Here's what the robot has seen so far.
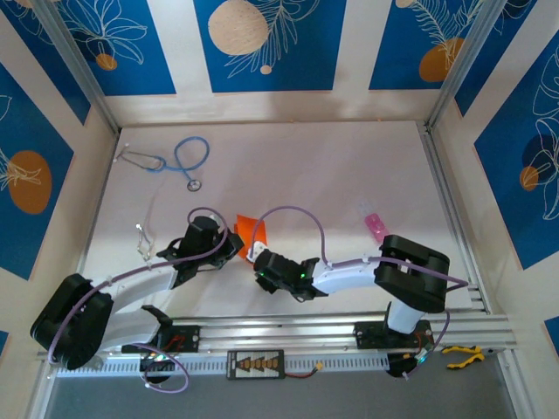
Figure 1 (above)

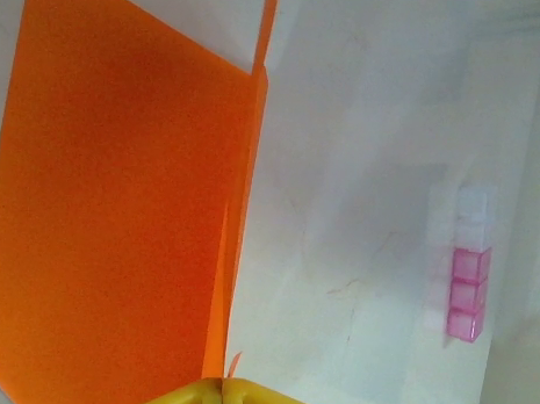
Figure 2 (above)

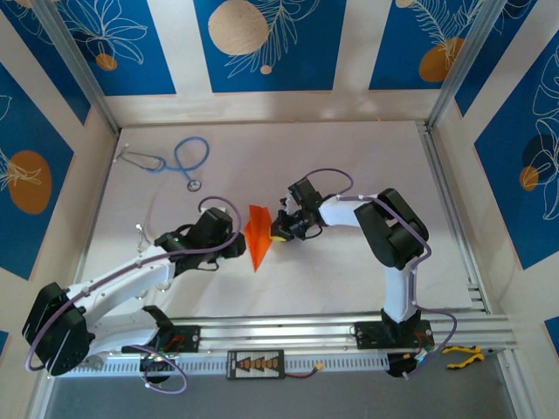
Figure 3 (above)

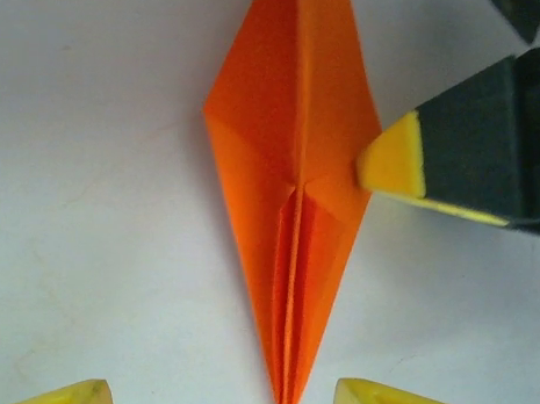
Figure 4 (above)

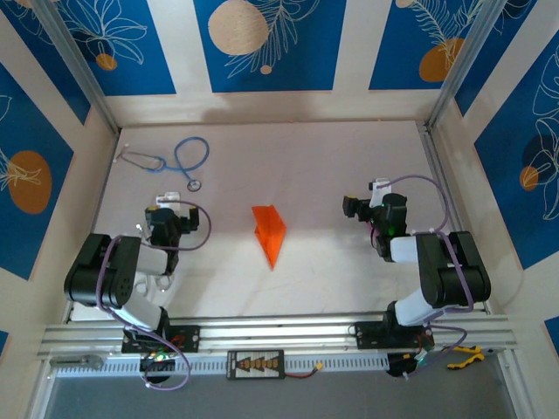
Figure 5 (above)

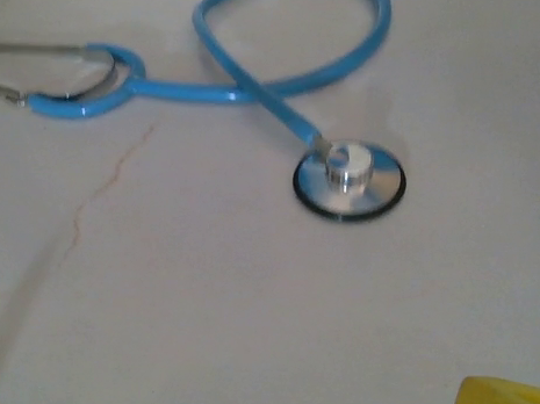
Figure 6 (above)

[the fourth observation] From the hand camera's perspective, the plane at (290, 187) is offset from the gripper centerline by 0.6cm up.
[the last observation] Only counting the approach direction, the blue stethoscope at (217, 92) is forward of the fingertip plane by 17.7cm.
